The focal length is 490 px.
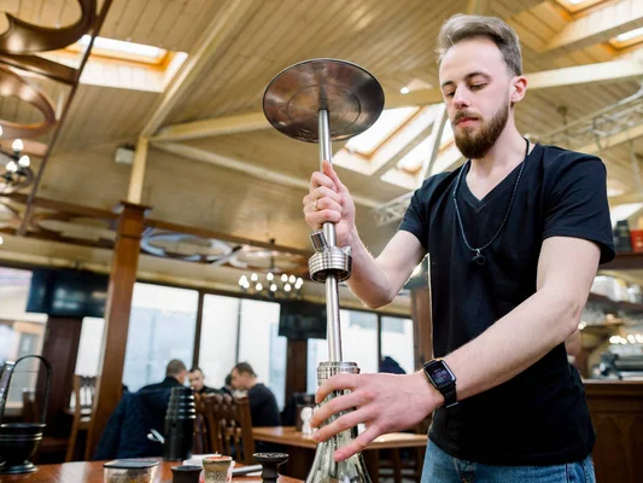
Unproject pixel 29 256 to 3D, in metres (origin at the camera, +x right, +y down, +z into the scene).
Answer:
(-4.72, 0.24, 8.03)

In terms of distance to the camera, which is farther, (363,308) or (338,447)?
(363,308)

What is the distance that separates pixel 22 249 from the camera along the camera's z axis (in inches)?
312

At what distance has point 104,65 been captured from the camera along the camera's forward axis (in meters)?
4.60

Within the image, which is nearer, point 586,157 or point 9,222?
point 586,157

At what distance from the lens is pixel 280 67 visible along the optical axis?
186 inches

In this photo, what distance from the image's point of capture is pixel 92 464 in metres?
1.80

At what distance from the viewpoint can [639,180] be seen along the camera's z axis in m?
7.43

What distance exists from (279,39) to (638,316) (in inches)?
247

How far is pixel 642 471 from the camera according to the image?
100 inches

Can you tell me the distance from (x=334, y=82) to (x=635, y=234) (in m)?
3.44

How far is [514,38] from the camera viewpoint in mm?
950

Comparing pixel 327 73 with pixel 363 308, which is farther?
pixel 363 308

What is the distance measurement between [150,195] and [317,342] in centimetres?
554

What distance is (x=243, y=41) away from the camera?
13.9 ft

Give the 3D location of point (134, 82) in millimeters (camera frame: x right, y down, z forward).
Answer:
(-1803, -1530, 4770)

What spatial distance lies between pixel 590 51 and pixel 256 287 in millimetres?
5565

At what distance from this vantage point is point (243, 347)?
10.2 m

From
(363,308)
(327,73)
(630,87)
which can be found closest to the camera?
(327,73)

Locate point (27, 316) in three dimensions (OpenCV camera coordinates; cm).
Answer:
(-477, 122, 803)

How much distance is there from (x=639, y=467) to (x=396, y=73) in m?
4.42

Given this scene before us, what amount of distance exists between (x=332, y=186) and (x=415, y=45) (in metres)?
4.73

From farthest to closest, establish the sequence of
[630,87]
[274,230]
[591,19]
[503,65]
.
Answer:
1. [274,230]
2. [630,87]
3. [591,19]
4. [503,65]
